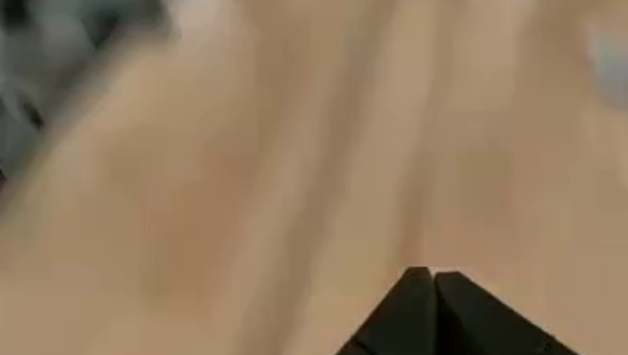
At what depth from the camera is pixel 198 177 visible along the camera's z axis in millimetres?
337

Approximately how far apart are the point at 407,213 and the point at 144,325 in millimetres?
138

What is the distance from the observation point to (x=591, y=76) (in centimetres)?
37.2

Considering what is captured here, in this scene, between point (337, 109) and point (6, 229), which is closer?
point (6, 229)

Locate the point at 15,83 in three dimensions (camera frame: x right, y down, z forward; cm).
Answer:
(-19.3, -6.1, 40.6)

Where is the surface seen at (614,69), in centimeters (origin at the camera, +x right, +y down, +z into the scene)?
(20.0, -7.2, 37.6)

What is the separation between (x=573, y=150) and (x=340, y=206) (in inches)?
5.46

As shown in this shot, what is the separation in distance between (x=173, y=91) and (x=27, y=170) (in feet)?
0.32

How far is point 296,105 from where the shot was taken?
37.4 cm

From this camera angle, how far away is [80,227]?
1.045 ft

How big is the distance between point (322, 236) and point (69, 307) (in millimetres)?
123

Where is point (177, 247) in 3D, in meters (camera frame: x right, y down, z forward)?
(-0.068, 0.035, 0.304)

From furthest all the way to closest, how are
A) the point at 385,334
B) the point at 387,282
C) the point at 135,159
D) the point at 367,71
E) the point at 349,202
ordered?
the point at 367,71 > the point at 135,159 > the point at 349,202 > the point at 387,282 > the point at 385,334

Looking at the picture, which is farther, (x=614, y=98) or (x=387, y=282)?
(x=614, y=98)

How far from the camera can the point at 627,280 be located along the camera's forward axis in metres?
0.27

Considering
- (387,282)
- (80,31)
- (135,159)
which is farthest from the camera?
(80,31)

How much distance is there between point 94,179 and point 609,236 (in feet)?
0.91

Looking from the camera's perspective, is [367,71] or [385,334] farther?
[367,71]

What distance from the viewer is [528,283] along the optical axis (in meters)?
0.27

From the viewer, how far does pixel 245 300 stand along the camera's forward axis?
27.9 cm

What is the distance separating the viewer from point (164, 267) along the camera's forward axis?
0.30 metres

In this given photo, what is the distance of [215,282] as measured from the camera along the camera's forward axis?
0.29 metres

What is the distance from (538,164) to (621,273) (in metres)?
0.08
